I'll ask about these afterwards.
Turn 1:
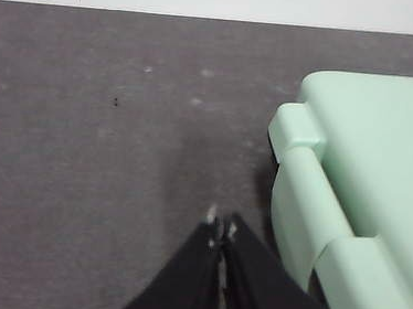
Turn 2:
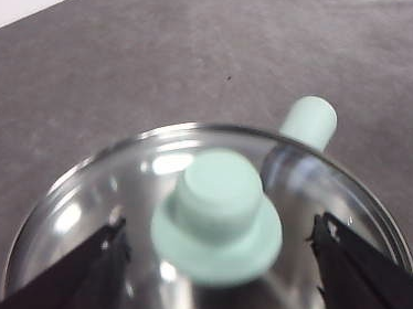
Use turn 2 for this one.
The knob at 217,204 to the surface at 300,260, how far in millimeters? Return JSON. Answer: {"estimate_mm": 88}
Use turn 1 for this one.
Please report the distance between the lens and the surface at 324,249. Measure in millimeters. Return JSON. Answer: {"estimate_mm": 224}
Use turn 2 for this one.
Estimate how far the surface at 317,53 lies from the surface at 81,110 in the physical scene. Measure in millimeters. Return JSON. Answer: {"estimate_mm": 286}
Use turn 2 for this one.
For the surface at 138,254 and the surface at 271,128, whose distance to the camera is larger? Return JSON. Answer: {"estimate": "surface at 271,128"}
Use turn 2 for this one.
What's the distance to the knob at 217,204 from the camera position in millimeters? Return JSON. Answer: {"estimate_mm": 172}
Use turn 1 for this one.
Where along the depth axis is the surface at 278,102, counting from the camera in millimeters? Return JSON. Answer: {"estimate_mm": 499}
